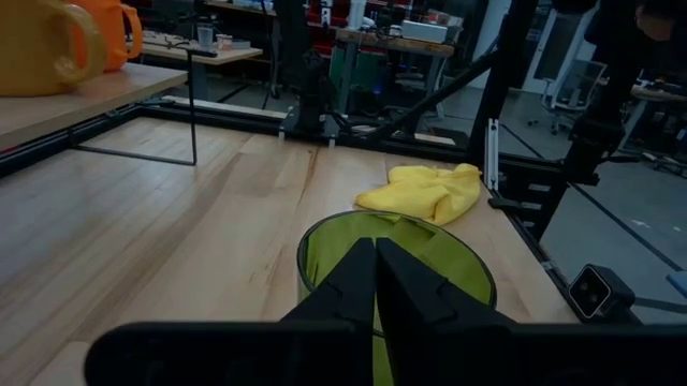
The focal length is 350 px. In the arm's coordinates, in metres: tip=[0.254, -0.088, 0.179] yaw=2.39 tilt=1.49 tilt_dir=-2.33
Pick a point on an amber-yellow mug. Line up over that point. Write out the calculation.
Amber-yellow mug: at (41, 71)
Where the gripper would land: below the image
Offset right in the image ≈ -0.282 m
Offset up in the image ≈ 0.229 m
Image right, in the arm's axes = (cos(yaw), sin(yaw)) = (cos(2.39), sin(2.39)) = (-0.731, 0.683)
Image up, in the arm's axes = (-sin(yaw), cos(yaw)) = (-0.683, -0.731)
Move = offset right × image right + offset up × image up = -0.282 × (-0.731, 0.683) + 0.229 × (-0.683, -0.731) = (0.050, -0.360) m
Target = tip + move = (0.254, -0.088) + (0.050, -0.360) = (0.304, -0.448) m
Length of the move = √(0.050² + (-0.360)²) = 0.363 m
Already lined up (within 0.02 m)? 0.363 ≥ 0.02, so no
